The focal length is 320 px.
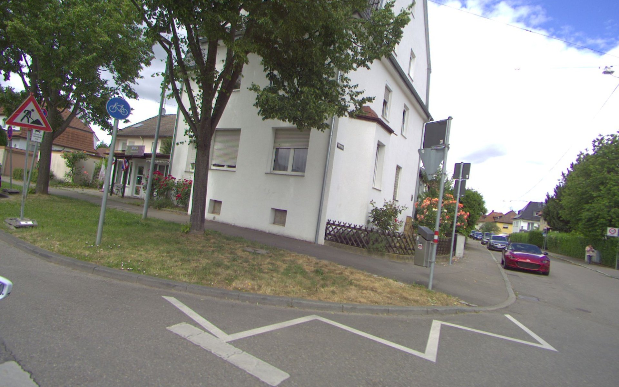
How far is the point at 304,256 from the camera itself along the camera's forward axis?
831cm

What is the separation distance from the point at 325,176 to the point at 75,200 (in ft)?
38.7

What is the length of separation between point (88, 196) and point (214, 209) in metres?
9.61

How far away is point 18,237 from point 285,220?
7.30 m

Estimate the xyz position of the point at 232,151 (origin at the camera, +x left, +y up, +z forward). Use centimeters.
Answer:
(329, 207, 1341)

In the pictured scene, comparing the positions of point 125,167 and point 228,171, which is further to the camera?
point 125,167

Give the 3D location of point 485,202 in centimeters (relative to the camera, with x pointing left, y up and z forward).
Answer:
(-1354, -2, 2464)

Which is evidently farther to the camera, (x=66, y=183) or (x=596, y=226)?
(x=596, y=226)

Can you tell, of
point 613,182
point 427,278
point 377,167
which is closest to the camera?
point 427,278

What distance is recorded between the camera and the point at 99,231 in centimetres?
791

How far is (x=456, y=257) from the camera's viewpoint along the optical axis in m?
14.7

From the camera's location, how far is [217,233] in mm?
9780

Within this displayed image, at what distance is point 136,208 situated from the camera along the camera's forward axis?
15255 mm

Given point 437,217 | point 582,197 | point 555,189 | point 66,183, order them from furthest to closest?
point 555,189, point 582,197, point 66,183, point 437,217

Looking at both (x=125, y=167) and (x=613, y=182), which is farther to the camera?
(x=613, y=182)

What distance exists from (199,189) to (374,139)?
6.33m

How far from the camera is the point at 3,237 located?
6244 mm

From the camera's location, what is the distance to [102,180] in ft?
74.7

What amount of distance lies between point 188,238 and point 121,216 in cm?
427

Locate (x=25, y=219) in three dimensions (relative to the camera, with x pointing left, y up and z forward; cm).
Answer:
(765, -43, 854)

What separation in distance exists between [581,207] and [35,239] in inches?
1393

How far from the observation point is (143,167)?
66.5 feet

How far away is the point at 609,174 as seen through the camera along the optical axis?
25.7 meters
